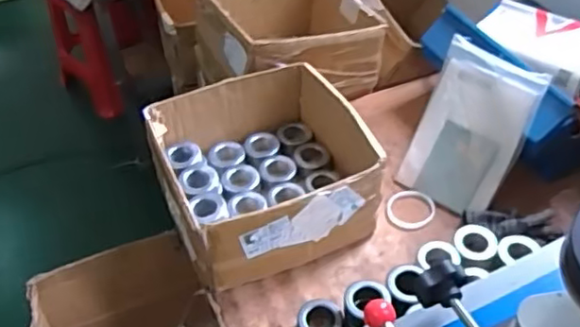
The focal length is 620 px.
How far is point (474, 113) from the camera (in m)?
1.100
